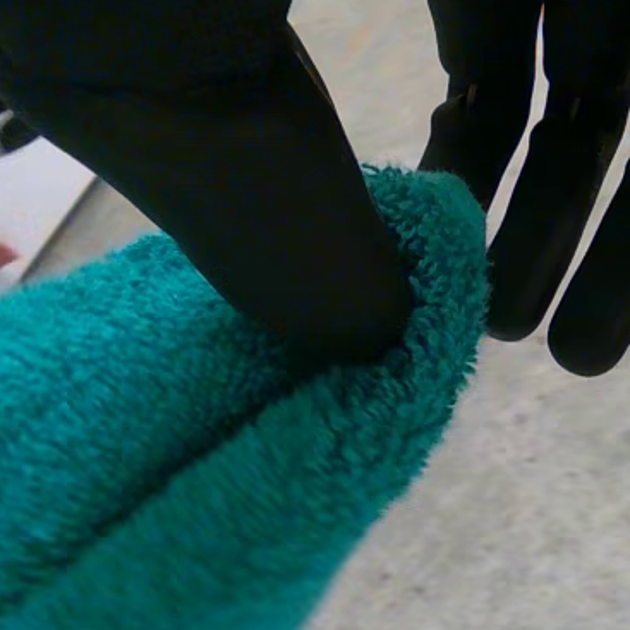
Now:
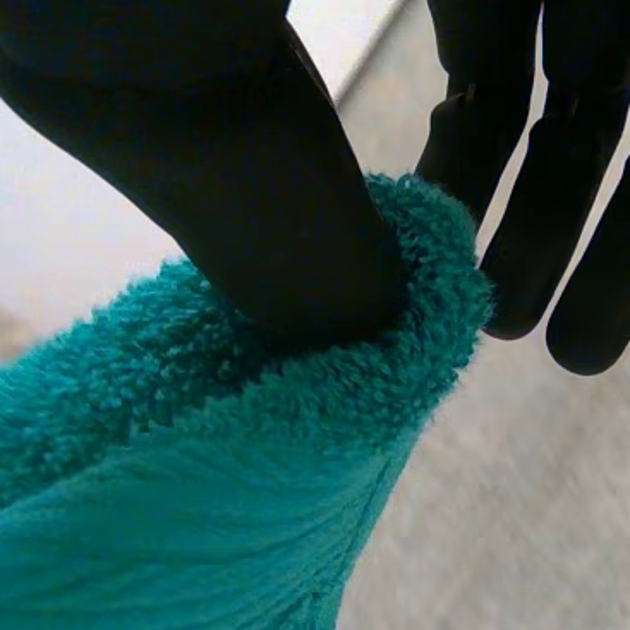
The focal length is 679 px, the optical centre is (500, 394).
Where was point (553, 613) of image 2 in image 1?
[418, 544]
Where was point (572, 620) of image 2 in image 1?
[436, 552]
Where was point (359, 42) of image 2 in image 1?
out of view
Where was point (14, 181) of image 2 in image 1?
out of view
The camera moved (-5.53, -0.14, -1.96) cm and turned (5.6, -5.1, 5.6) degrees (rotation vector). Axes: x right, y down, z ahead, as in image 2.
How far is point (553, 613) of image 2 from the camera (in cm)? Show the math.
Same point in image 1: (418, 544)
Lens distortion: small
Corrected for the turn = (418, 544) rotated by (-5.6, 5.1, -5.6) degrees = (496, 619)
Disparity in x = 496 - 553 = -57 px
Pixels from centre = 496 - 500 = -4 px
Depth = (focal length × move right - pixels from centre × move ahead) / disparity = (679 × (-5.53) - (-4) × (-1.96)) / (-57) = (-3754.87 - 7.84) / (-57) = -3762.71 / (-57) = 66.0 cm
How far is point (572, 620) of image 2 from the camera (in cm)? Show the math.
Same point in image 1: (436, 552)
Lens distortion: small
Corrected for the turn = (436, 552) rotated by (-5.6, 5.1, -5.6) degrees = (515, 626)
Disparity in x = 515 - 572 = -57 px
Pixels from centre = 515 - 500 = 15 px
Depth = (focal length × move right - pixels from centre × move ahead) / disparity = (679 × (-5.53) - 15 × (-1.96)) / (-57) = (-3754.87 - (-29.4)) / (-57) = -3725.47 / (-57) = 65.4 cm
